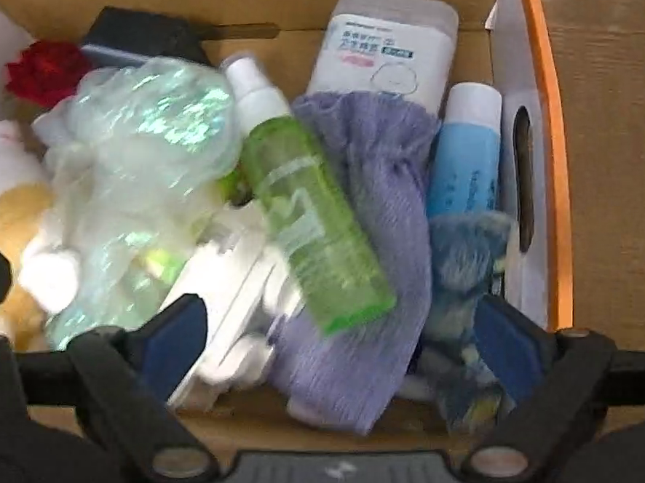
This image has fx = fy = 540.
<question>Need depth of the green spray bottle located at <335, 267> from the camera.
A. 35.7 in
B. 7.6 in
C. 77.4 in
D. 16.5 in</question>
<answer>B.</answer>
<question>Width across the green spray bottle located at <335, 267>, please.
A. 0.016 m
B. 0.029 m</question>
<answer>B.</answer>
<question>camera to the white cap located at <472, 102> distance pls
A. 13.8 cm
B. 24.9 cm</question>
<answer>B.</answer>
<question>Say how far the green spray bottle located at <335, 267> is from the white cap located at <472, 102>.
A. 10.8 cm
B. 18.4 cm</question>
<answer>A.</answer>
